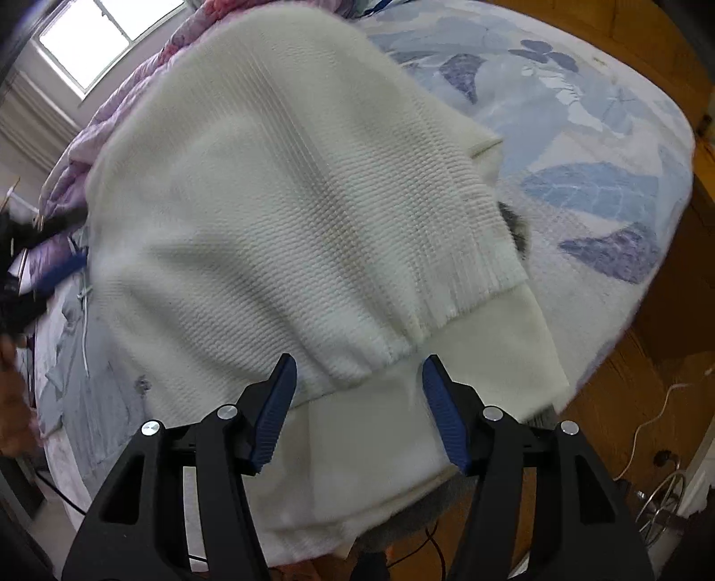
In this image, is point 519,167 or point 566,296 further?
point 519,167

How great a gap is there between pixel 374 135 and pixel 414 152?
18 millimetres

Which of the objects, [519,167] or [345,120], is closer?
[345,120]

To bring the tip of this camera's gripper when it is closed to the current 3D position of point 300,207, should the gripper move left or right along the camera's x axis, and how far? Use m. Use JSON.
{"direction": "left", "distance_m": 0.023}

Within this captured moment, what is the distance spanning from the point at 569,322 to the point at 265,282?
20.0 centimetres

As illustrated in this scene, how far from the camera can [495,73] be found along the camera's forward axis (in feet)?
0.851

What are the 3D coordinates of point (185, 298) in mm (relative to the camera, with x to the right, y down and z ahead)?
(-77, 4, 108)

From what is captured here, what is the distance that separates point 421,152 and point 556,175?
18.8cm

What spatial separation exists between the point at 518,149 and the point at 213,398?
12.50 inches

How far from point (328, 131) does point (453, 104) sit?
0.252 metres

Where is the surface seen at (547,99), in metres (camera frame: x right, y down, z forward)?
(0.247, -0.244, 0.222)

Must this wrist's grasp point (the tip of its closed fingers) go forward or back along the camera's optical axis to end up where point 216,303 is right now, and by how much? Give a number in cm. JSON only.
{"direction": "back", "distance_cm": 2.1}

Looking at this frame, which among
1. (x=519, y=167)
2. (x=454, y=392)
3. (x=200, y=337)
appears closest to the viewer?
(x=454, y=392)

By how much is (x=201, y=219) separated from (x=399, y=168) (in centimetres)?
8.7

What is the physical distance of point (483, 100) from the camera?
0.246 m

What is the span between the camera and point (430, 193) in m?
0.107

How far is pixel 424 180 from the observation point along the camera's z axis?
106mm

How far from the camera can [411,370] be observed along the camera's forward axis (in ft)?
0.412

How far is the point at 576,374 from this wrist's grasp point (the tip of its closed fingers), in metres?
0.161

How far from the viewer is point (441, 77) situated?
0.918ft

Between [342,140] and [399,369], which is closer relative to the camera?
[342,140]

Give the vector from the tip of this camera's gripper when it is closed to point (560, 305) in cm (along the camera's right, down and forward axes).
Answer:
(14.8, -2.5, 3.1)

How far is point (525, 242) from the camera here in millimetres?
180

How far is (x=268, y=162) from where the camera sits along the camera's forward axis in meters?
0.104

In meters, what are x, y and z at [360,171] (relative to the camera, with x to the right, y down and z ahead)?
(0.002, -0.047, 0.103)

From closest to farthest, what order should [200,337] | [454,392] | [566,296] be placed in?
[454,392] → [200,337] → [566,296]

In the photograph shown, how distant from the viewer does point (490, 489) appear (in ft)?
0.153
